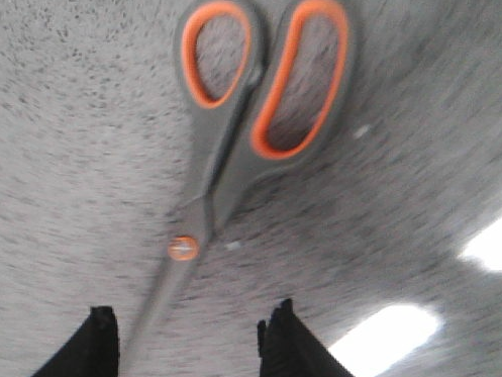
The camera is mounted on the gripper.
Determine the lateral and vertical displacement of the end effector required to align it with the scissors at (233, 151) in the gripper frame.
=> right: 2.0 centimetres; up: 1.8 centimetres
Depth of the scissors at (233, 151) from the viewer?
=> approximately 21.2 centimetres
